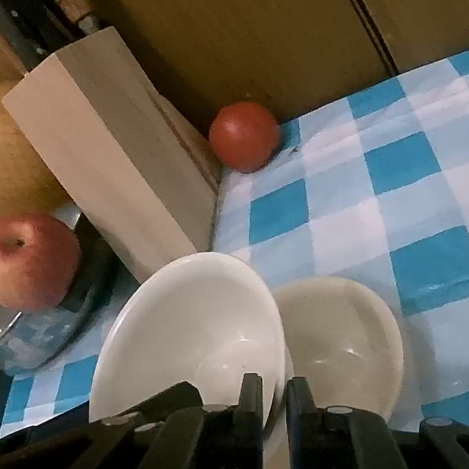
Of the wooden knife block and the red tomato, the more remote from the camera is the red tomato.
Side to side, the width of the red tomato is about six centimetres.
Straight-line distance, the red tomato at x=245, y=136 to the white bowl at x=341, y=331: twenty-four centimetres.
